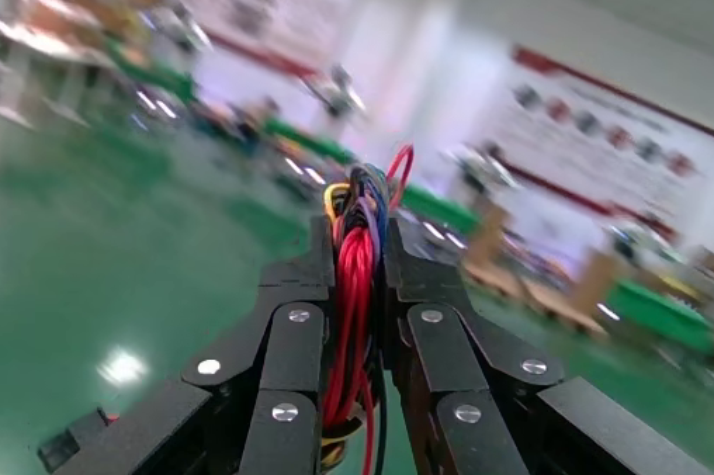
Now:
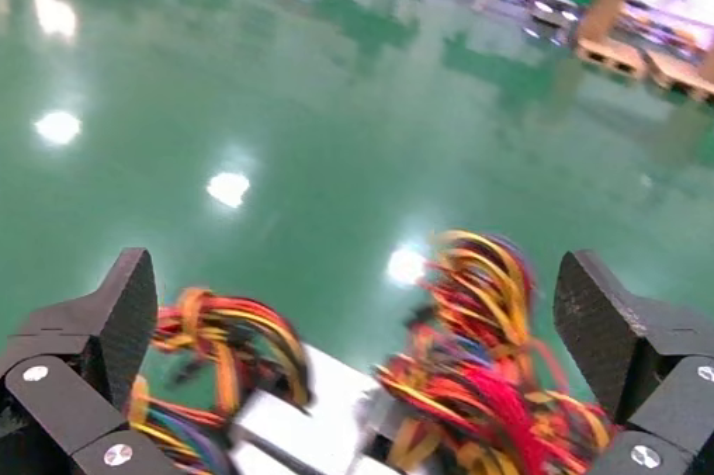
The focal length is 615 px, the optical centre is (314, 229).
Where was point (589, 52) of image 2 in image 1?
[472, 275]
